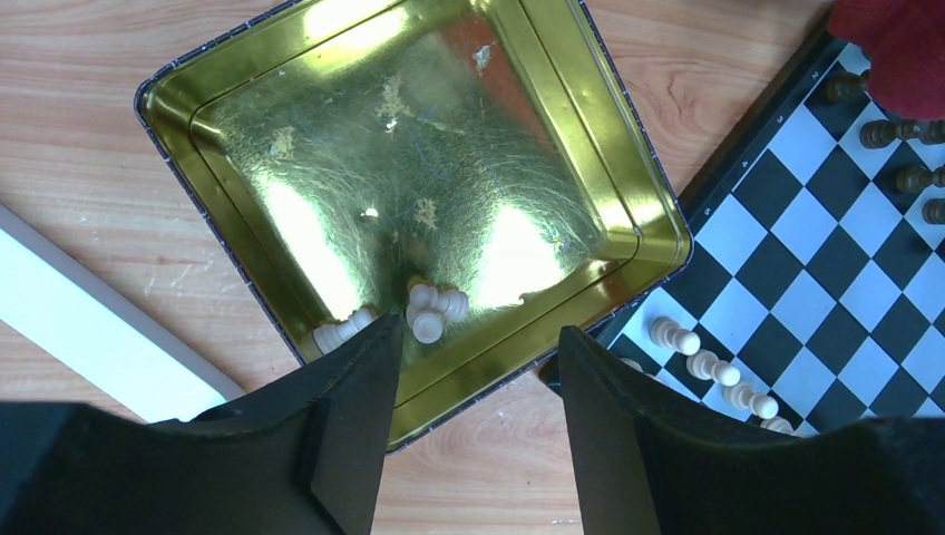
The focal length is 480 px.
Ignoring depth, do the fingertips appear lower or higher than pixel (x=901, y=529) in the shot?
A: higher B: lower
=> A: higher
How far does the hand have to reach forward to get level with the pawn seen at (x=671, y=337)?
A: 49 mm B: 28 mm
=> A: 49 mm
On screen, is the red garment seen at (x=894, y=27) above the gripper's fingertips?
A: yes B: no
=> A: yes
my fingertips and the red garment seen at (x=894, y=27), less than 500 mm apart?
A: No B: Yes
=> B: Yes
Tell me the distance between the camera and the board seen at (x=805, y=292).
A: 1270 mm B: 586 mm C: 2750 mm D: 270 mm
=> D: 270 mm
